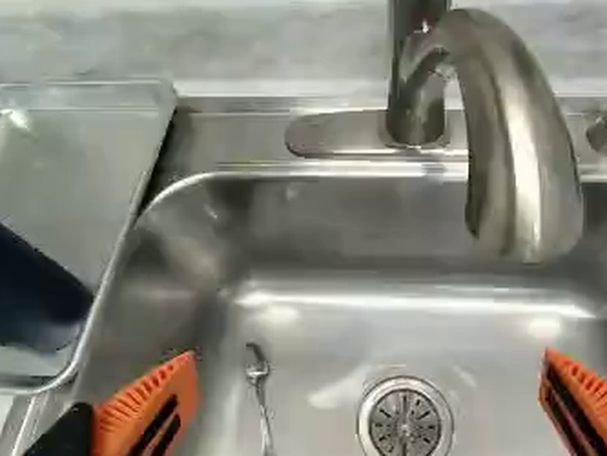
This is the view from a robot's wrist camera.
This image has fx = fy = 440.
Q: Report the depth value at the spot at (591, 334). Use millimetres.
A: 478
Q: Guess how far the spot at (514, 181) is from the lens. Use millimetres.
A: 173
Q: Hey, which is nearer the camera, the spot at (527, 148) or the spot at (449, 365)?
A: spot at (527, 148)
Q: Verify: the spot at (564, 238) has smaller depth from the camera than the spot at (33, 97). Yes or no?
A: yes
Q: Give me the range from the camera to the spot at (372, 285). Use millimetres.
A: 560
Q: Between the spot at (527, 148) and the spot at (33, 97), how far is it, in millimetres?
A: 552
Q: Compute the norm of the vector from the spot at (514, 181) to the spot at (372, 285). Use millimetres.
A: 398
